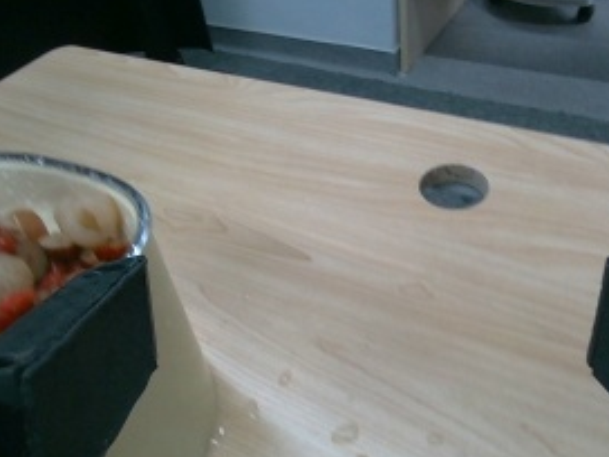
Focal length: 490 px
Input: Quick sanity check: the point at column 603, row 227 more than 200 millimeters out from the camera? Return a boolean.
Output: true
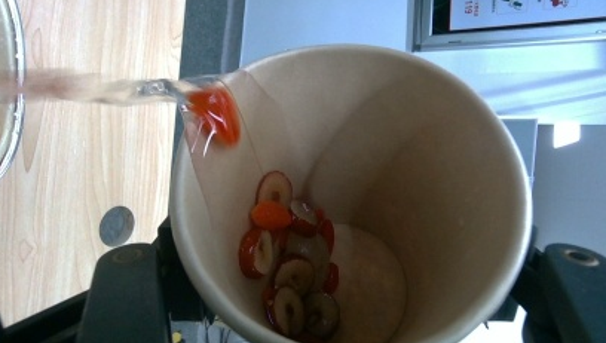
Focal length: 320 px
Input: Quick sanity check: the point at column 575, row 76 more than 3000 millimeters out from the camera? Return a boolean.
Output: false
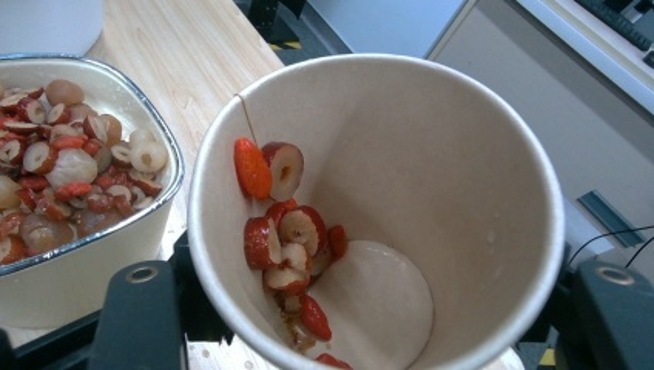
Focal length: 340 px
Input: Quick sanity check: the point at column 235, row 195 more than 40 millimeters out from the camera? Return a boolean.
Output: true
